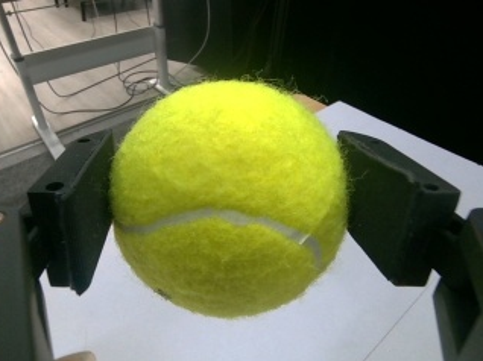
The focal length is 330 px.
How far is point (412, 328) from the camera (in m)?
0.32
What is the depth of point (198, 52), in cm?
202.1
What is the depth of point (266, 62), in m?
1.70
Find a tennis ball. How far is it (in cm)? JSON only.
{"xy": [228, 187], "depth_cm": 8.1}
